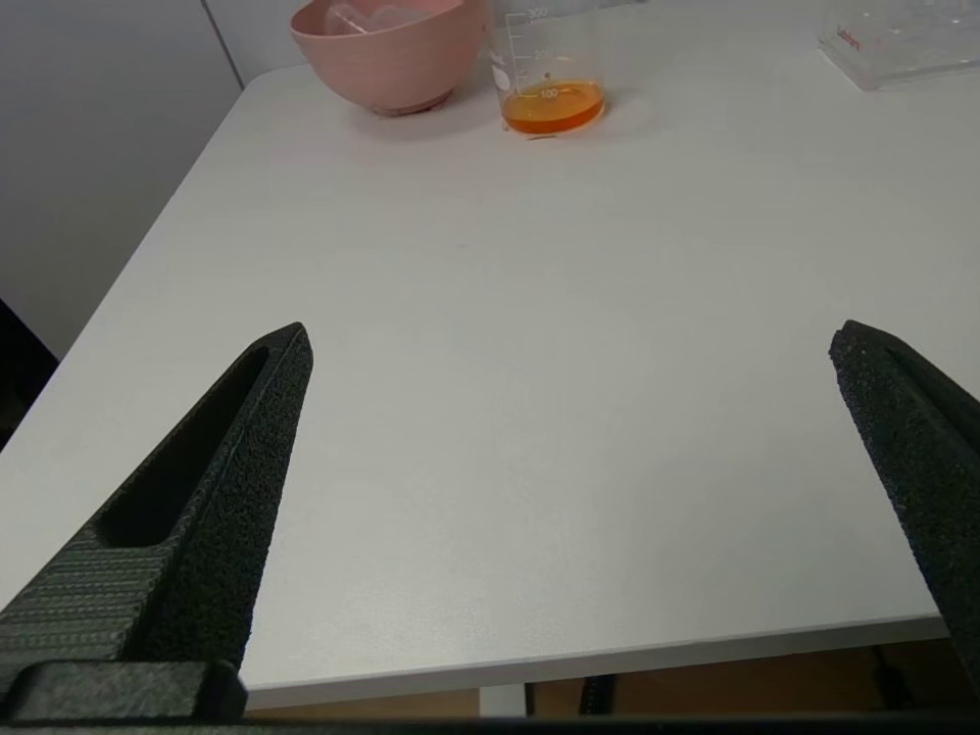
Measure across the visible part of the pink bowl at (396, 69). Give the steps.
True span ≈ 12.3 cm
Opposite edges: (306, 57), (476, 57)
Span in pixels = 476 - 306 = 170 px
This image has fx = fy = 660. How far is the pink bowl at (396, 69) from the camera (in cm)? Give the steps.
Distance = focal length · true span / span in pixels = 660 · 12.3 / 170 = 47.8 cm
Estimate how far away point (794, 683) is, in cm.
20.7
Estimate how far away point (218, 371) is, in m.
0.34
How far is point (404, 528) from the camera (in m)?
0.25
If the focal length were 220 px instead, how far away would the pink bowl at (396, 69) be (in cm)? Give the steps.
Distance = focal length · true span / span in pixels = 220 · 12.3 / 170 = 15.9 cm
